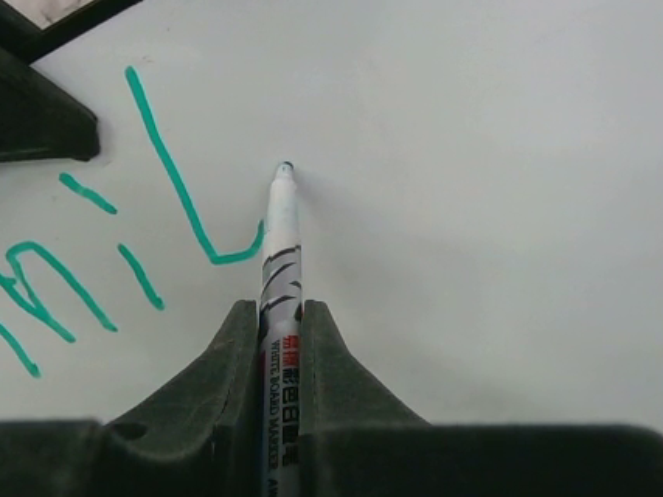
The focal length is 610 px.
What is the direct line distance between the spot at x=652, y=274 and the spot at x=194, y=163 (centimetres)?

roughly 15 centimetres

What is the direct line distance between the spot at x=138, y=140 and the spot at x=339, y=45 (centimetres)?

roughly 6 centimetres

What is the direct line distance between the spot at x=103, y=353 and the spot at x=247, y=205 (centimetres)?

roughly 7 centimetres

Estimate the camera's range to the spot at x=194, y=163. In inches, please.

roughly 7 inches

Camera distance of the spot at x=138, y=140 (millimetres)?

roughly 169 millimetres

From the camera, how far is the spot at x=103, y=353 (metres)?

roughly 0.20 metres

